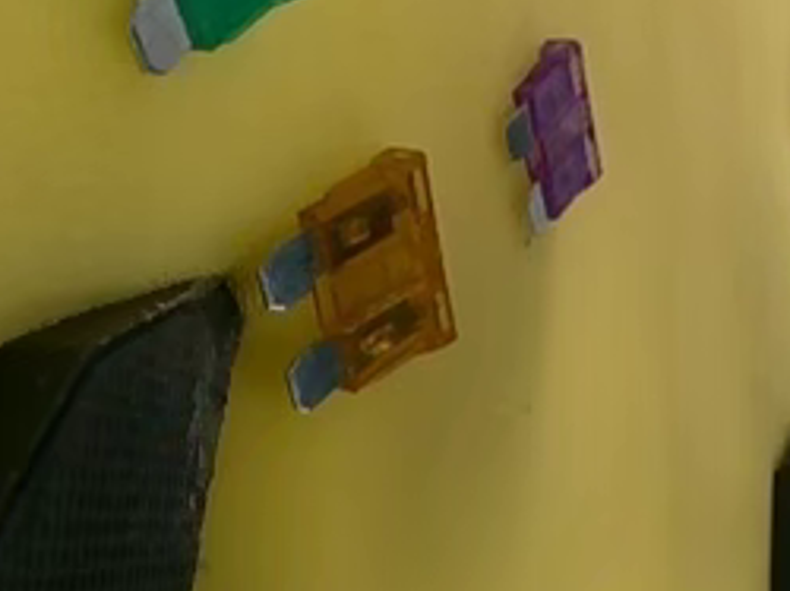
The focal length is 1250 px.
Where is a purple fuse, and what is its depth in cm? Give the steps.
Location: (551, 134)
Edges: (537, 57), (564, 209)
Apparent size = √((564 − 537)² + (209 − 57)²) = 154 px
Real size ≈ 1.9 cm
Distance = focal length × real size / apparent size = 1250 × 1.9 / 154 = 15.4 cm
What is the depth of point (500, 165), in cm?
14.1
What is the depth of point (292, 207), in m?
0.100
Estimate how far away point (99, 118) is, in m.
0.081
